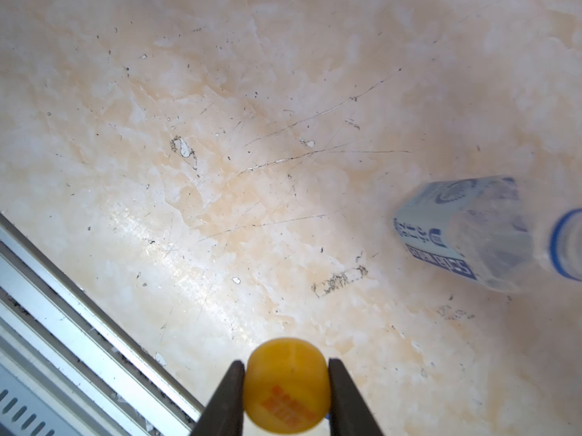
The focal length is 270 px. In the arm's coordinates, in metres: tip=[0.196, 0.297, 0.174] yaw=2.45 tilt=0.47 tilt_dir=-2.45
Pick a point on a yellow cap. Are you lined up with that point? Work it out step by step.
Yellow cap: at (287, 396)
Where the gripper would land: (289, 380)
Gap right in the picture ≈ -0.002 m
Gap up in the picture ≈ 0.002 m
Picture right, in the arm's axes = (cos(yaw), sin(yaw)) = (cos(2.45), sin(2.45)) = (-0.770, 0.638)
Picture up, in the arm's axes = (-sin(yaw), cos(yaw)) = (-0.638, -0.770)
Move = gap right * picture right + gap up * picture up = -0.002 * (-0.770, 0.638) + 0.002 * (-0.638, -0.770) = (0.000, -0.003) m
New position = tip + move = (0.196, 0.297) + (0.000, -0.003) = (0.196, 0.294) m
Distance to move = sqrt(0.000^2 + (-0.003)^2) = 0.003 m
Lined up (within 0.02 m)? 0.003 < 0.02, so yes
